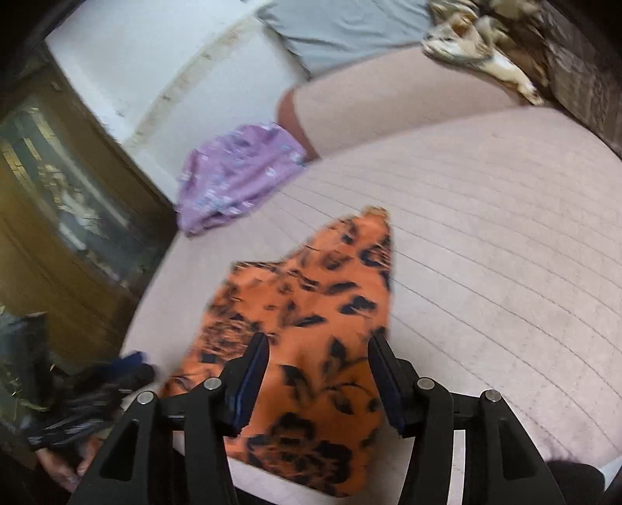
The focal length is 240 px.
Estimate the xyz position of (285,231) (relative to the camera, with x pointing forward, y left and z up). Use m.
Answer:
(0.435, 0.055, 0.076)

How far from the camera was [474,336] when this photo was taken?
17.2 cm

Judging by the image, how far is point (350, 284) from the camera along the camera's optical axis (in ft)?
0.698

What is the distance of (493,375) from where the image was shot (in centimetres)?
14.2

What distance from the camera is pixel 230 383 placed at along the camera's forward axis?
0.078 metres

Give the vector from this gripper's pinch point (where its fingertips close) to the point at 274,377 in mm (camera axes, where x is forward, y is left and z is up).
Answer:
(55, 35, -51)

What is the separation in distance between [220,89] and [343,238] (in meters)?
0.971

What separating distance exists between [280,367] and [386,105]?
0.625 metres

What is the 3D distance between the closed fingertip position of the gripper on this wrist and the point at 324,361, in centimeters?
4.8

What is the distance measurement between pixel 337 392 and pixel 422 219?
9.67 inches

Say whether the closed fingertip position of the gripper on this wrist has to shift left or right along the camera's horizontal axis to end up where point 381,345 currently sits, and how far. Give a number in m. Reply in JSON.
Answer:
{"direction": "right", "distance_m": 0.029}

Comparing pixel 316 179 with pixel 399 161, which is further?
pixel 316 179

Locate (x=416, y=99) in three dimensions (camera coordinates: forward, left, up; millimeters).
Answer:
(446, -258, 439)

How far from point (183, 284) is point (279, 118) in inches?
22.11

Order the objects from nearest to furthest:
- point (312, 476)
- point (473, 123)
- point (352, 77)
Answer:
point (312, 476) < point (473, 123) < point (352, 77)

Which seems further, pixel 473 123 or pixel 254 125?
pixel 254 125

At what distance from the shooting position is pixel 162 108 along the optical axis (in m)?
0.782

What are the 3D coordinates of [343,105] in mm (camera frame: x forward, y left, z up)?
(517, -76, 444)

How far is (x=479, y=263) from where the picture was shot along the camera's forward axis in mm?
211

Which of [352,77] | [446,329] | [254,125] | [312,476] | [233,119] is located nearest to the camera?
[312,476]

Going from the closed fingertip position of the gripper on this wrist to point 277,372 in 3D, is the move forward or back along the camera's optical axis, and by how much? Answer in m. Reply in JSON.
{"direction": "forward", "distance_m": 0.057}

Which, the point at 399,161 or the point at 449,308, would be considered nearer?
the point at 449,308

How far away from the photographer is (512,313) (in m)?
0.161

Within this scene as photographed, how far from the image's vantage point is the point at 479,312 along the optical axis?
0.598ft

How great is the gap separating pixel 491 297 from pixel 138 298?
4.227ft

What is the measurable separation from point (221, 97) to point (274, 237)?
82.1 centimetres

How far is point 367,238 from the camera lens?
0.248 metres
